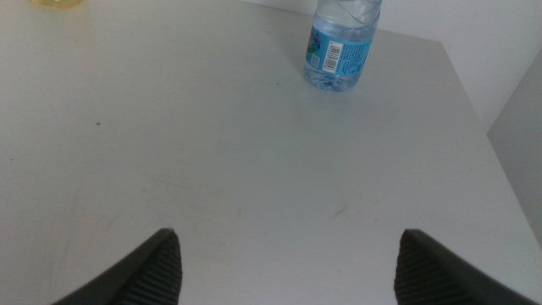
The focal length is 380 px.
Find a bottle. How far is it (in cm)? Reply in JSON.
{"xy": [345, 21], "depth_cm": 37.7}
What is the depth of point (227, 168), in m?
0.31
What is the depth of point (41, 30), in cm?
42.5
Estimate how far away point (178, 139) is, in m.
0.33
